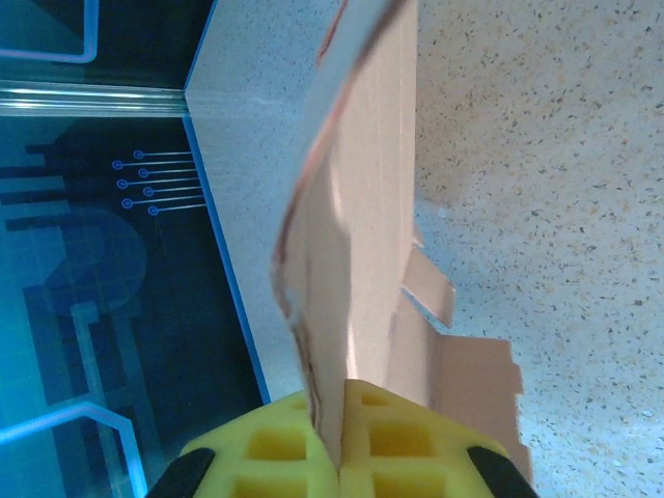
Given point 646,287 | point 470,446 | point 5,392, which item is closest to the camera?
point 470,446

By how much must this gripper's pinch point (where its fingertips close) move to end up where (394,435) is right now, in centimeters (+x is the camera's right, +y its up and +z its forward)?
(0.9, 0.2, -2.2)

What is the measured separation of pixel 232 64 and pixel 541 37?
0.443 meters

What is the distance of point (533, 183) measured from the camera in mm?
252

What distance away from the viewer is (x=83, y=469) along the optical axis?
565 mm

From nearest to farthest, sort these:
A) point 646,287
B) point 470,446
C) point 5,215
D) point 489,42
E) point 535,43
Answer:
1. point 470,446
2. point 646,287
3. point 535,43
4. point 489,42
5. point 5,215

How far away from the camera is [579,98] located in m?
0.223

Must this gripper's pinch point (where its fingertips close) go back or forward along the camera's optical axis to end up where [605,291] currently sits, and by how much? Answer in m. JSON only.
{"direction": "forward", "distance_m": 0.136}

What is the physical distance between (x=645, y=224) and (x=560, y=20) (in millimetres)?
121

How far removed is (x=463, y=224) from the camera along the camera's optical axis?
30.1 cm

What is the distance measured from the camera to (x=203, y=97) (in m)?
0.672

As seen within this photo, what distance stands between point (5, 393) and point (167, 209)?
36.0cm

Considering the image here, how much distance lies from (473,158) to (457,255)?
0.074 metres

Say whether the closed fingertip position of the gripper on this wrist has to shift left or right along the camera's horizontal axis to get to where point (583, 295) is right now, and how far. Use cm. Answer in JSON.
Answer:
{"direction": "right", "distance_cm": 14.7}

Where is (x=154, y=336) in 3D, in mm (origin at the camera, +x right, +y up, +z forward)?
(-294, -137, 662)

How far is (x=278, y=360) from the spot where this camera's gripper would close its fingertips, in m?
0.538

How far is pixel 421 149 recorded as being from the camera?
0.320 metres

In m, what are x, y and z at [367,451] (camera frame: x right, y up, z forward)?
(0.005, -0.031, 0.062)

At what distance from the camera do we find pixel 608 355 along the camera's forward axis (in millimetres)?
234

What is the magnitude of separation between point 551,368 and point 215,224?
62.5 cm

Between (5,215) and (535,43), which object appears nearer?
(535,43)

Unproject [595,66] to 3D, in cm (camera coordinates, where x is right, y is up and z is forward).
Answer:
(14.0, 10.0, 21.5)

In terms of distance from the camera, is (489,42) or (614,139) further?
(489,42)

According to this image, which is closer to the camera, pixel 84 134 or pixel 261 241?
pixel 261 241

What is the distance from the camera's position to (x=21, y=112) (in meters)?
0.651

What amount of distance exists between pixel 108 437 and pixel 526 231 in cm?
63.0

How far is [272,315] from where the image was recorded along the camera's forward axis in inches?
23.59
